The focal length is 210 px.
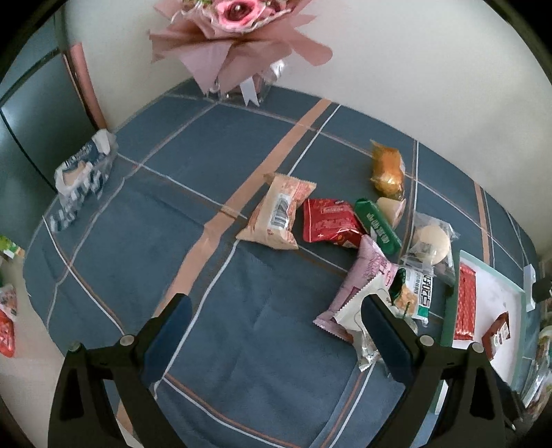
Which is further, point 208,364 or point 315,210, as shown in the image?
point 315,210

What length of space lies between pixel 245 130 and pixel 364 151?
0.227 m

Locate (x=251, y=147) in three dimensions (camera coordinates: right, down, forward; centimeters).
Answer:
(-3.6, -14.1, 32.4)

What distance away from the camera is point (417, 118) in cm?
36.1

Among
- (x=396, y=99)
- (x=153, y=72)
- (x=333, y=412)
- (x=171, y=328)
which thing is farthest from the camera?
(x=153, y=72)

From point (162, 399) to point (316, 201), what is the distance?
30.7cm

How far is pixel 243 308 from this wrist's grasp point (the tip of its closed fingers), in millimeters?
99

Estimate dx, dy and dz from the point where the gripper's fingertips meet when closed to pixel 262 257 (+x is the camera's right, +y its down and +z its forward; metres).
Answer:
(-0.013, -0.009, 0.110)

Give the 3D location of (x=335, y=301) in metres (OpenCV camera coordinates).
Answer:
(0.065, 0.071, 0.213)

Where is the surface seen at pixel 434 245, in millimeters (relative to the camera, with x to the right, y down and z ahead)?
(211, 15, 222)

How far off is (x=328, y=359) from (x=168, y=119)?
0.493 meters

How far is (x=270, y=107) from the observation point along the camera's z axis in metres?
0.396

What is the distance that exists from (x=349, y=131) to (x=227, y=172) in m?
0.276

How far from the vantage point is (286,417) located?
161 millimetres

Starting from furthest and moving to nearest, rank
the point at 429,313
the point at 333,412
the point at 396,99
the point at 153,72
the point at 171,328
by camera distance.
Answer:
the point at 153,72 > the point at 396,99 > the point at 429,313 > the point at 333,412 > the point at 171,328

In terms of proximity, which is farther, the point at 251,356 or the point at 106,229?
the point at 106,229

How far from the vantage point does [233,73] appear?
283mm

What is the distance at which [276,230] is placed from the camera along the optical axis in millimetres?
237

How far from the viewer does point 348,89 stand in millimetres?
404

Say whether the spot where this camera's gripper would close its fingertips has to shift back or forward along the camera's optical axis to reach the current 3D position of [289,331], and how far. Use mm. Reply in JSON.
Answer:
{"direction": "forward", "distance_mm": 75}

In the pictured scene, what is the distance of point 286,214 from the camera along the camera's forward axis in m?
0.243

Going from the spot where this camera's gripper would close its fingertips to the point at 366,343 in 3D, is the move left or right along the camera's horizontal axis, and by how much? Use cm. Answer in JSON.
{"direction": "right", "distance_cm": 9.2}

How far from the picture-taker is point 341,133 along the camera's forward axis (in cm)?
38.1

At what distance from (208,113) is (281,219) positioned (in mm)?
295

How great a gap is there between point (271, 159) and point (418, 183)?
0.288 metres

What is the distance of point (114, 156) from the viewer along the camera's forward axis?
1.021 ft

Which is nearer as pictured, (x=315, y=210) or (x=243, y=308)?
(x=243, y=308)
